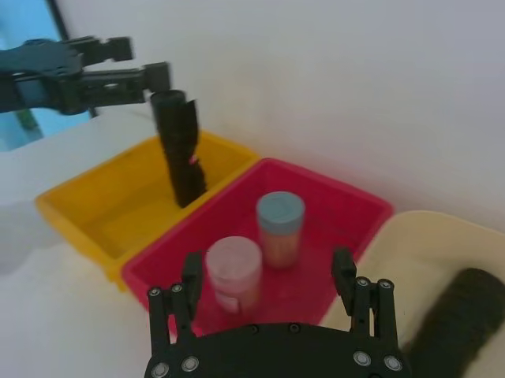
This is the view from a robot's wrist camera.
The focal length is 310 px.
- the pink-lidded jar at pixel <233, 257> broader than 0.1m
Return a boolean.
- false
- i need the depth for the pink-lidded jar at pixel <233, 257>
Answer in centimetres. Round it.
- 29cm
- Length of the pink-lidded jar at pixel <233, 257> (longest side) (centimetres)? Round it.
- 8cm
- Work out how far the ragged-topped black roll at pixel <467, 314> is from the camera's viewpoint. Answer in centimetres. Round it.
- 29cm
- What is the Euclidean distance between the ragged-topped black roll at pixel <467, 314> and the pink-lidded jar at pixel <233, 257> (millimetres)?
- 228mm
